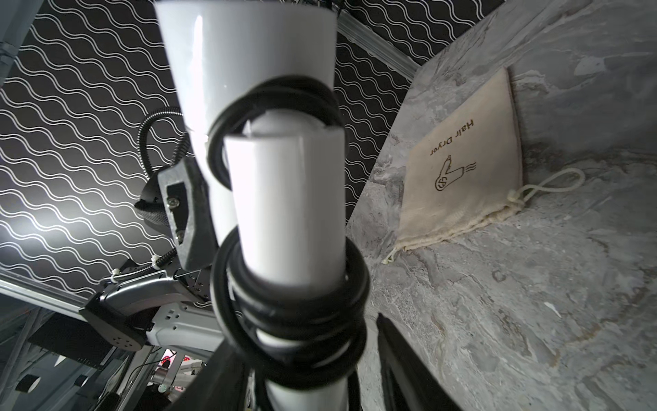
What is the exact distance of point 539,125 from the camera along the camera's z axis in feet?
0.894

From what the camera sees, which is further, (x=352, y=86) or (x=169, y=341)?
(x=352, y=86)

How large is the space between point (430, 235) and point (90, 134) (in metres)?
0.848

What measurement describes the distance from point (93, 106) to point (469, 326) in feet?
3.000

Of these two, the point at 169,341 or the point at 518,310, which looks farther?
the point at 169,341

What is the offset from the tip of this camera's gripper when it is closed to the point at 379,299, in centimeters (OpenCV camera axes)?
(10.9, 11.4, 31.8)

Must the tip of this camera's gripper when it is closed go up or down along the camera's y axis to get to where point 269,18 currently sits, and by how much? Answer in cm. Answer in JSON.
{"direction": "up", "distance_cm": 9.1}

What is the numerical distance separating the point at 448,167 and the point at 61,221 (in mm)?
937

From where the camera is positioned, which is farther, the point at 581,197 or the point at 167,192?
the point at 581,197

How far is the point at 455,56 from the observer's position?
0.523 meters

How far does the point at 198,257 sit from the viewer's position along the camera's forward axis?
0.153m

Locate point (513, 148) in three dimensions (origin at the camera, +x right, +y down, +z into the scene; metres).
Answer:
(0.247, -0.062, 0.289)

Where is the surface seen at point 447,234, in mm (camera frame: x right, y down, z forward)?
(181, 44, 321)

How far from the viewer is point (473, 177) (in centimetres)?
32.9

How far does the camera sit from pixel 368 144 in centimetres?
76.9

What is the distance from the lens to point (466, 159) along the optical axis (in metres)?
0.359

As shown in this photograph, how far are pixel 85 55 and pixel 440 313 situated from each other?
0.953 m

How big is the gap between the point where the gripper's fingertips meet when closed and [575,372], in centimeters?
21.3

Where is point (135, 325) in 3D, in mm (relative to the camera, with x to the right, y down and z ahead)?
(-294, 187, 368)

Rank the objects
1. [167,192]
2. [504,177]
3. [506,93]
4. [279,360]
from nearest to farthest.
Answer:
[279,360]
[167,192]
[504,177]
[506,93]

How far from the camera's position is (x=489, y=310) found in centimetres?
23.8

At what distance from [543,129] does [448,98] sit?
249mm

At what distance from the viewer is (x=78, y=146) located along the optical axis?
23.84 inches

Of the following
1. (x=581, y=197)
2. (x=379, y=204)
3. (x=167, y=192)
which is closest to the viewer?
(x=167, y=192)

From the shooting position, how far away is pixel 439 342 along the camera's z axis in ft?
0.897

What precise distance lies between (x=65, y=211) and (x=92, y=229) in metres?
0.076

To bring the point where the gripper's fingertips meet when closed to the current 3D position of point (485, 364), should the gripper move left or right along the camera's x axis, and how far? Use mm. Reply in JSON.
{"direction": "right", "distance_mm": 162}
